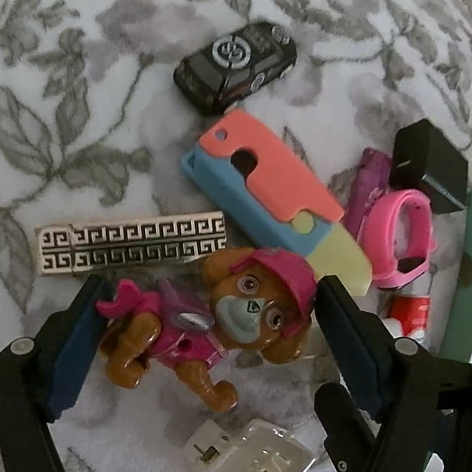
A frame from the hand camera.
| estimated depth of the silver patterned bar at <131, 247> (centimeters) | 13.0 |
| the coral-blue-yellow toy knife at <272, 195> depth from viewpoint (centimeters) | 14.0 |
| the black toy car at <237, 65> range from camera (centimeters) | 14.4 |
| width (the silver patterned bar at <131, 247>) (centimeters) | 1.7 |
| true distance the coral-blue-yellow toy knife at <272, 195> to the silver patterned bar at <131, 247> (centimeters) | 6.2 |
